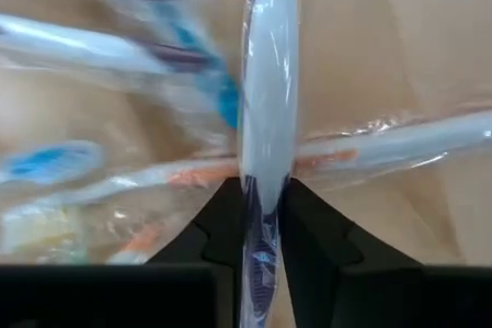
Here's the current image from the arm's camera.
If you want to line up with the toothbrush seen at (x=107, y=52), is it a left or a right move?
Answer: left
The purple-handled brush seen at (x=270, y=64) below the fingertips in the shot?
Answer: no
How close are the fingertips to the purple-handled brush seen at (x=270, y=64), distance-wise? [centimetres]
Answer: 3.9
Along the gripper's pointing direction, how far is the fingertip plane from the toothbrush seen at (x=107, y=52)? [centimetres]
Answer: 1.5
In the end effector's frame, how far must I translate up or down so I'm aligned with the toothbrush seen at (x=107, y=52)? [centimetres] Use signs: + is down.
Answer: -4.0
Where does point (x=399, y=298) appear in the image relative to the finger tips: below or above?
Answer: below
